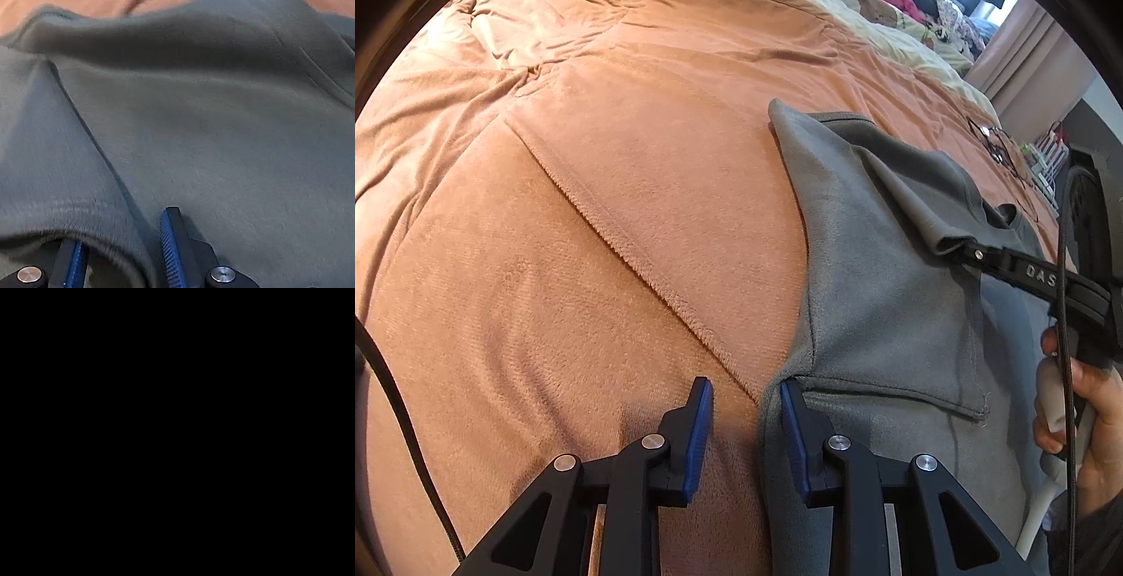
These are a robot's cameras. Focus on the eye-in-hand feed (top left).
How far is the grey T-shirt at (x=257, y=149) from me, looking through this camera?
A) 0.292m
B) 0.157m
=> B
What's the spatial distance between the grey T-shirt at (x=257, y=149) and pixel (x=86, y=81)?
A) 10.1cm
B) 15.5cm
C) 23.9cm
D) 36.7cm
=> A
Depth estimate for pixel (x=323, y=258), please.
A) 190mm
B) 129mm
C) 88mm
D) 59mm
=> B
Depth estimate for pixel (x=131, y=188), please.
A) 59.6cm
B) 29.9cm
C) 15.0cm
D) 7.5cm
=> C
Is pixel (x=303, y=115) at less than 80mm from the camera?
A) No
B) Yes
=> A
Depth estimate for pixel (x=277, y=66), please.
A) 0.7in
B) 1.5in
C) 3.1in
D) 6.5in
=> D
